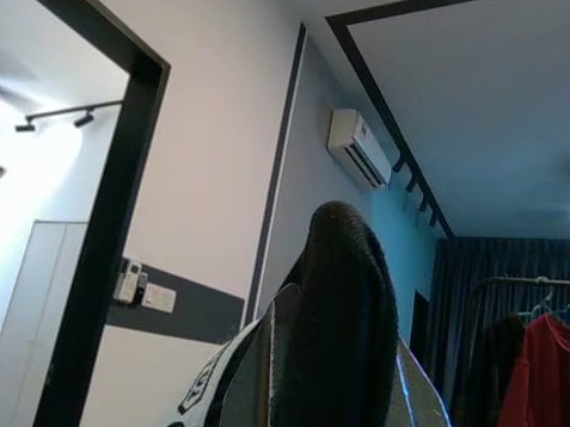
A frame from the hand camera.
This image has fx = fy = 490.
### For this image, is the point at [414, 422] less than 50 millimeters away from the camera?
no

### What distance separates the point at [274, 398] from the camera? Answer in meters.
0.070 meters, roughly.

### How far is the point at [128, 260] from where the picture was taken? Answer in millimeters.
Close to 1379 millimeters.

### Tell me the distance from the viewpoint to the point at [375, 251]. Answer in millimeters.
I'd say 77 millimeters.

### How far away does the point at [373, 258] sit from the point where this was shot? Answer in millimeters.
About 75 millimeters from the camera.

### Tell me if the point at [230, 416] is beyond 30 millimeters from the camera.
yes

